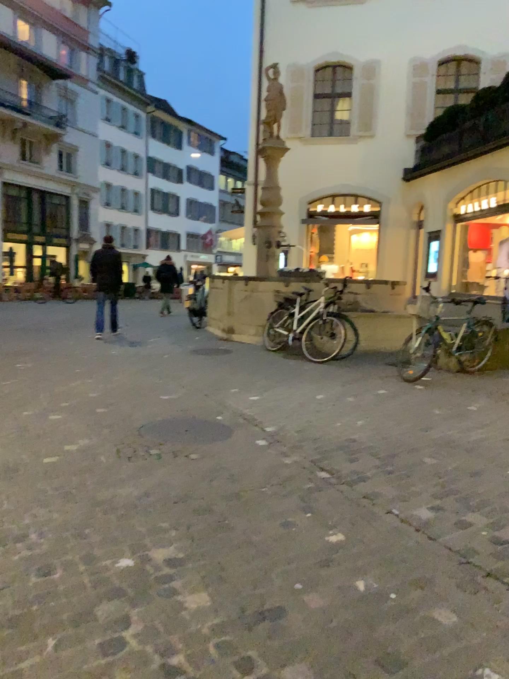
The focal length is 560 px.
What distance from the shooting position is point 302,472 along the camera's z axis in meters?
3.65

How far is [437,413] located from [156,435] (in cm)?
247

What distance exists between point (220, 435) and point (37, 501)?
1.65m

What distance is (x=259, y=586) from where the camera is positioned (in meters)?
2.29

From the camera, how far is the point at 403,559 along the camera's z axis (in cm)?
257

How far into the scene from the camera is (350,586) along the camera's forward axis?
7.64 feet

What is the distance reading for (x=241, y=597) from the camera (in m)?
2.21

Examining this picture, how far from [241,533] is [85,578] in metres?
0.78

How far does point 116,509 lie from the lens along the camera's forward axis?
2941 mm

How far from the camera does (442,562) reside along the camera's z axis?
2559mm

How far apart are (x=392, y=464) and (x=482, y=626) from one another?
1739 mm

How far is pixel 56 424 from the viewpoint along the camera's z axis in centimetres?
438

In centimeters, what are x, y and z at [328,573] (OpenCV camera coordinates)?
(33, 104, 243)

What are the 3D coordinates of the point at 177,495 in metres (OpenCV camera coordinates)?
(-0.43, 0.92, 3.16)

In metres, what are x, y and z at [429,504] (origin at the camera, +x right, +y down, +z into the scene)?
(1.01, 0.98, 3.20)

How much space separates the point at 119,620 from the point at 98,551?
1.70 feet

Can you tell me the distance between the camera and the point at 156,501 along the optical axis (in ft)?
10.1
